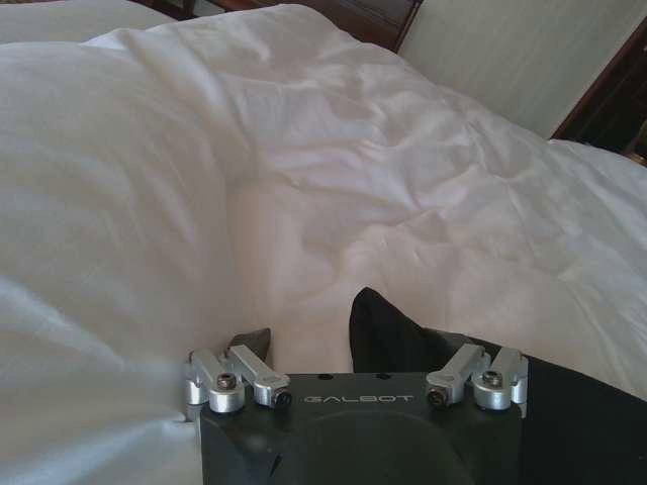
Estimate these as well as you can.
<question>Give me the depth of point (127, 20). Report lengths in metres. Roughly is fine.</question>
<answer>Looks like 1.03 meters.</answer>
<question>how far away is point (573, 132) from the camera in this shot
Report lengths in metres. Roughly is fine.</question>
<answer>I'd estimate 3.23 meters.</answer>
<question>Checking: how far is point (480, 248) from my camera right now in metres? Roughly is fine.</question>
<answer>0.37 meters or so.</answer>
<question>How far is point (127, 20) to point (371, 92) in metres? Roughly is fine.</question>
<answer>It comes to 0.74 meters.</answer>
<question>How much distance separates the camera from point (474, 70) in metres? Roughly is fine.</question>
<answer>It's roughly 3.15 meters from the lens.</answer>
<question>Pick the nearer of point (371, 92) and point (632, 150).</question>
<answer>Pretty sure it's point (371, 92).</answer>
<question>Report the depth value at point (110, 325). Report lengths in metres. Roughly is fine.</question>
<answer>0.13 meters.</answer>
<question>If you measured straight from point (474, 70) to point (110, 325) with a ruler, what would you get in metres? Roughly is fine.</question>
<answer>About 3.57 meters.</answer>
